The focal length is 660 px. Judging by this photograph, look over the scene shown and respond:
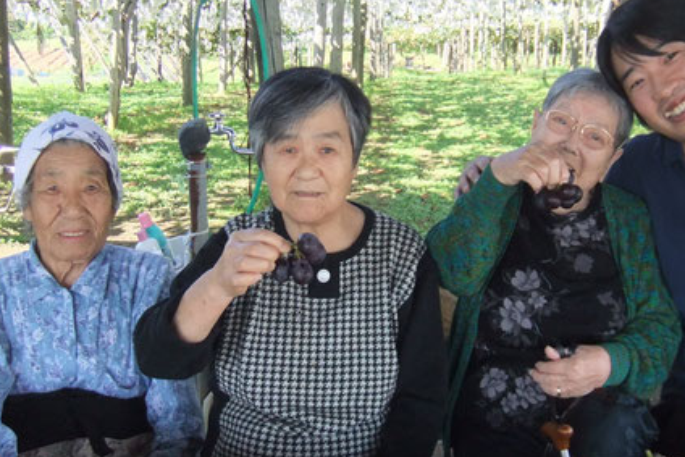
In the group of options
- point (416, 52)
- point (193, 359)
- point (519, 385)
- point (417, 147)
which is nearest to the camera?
point (193, 359)

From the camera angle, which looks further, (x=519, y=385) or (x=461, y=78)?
(x=461, y=78)

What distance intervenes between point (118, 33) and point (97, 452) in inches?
437

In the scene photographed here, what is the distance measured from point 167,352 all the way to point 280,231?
0.49 metres

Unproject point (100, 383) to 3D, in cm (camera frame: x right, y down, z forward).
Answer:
(-73, 47, 211)

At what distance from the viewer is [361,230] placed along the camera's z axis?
2007mm

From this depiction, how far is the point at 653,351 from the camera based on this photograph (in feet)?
6.48

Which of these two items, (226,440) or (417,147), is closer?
(226,440)

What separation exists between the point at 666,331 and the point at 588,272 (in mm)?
298

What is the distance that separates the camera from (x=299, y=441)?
191 cm

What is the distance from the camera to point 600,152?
2.02m

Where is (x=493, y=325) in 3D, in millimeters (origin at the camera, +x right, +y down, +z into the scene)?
(505, 323, 2182)

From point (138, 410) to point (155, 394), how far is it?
10cm

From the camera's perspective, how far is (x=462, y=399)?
226 cm

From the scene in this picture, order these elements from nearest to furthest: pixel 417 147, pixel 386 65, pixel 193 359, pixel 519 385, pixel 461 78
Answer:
1. pixel 193 359
2. pixel 519 385
3. pixel 417 147
4. pixel 461 78
5. pixel 386 65

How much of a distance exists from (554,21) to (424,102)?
81.9ft

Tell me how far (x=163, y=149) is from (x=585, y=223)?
10841 mm

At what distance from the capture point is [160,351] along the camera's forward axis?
1.75m

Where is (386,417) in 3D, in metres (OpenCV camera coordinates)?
(0.14, 0.57, 2.00)

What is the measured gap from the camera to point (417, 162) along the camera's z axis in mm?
10452

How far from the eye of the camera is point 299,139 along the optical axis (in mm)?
1794

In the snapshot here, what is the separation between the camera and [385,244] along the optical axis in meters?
1.98
